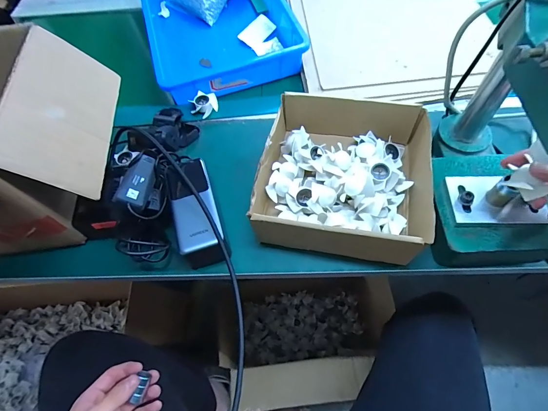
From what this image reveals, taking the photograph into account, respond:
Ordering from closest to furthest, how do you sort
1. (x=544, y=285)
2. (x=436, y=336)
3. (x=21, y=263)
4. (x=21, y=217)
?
1. (x=21, y=217)
2. (x=21, y=263)
3. (x=436, y=336)
4. (x=544, y=285)

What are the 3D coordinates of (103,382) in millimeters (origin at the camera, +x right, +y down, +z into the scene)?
(-226, 234, 430)

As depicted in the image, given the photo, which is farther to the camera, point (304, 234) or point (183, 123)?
point (183, 123)

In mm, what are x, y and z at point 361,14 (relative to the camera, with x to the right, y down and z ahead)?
(158, -346, 589)

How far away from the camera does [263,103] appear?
0.554 m

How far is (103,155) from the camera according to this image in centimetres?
37.6

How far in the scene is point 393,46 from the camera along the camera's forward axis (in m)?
0.544

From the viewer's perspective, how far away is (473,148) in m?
0.413

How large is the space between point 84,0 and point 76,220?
737mm

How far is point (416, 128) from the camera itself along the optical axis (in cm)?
43.8

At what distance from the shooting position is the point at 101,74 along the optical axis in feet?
1.320

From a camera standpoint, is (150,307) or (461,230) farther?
(150,307)

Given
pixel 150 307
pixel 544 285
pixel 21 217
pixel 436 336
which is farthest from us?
pixel 544 285

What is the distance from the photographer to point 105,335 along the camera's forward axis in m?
0.542

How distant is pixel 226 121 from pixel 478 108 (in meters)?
0.339

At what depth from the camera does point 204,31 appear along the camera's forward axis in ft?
2.075

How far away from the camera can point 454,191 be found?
373 mm

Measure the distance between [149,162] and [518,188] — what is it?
1.301 ft

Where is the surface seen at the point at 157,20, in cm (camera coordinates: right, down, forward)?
(-23.1, -36.6, 64.3)

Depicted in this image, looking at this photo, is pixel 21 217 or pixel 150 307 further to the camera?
pixel 150 307

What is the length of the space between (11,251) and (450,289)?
3.708 ft

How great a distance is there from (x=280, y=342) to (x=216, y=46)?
0.826 meters

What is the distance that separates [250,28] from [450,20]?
341 mm
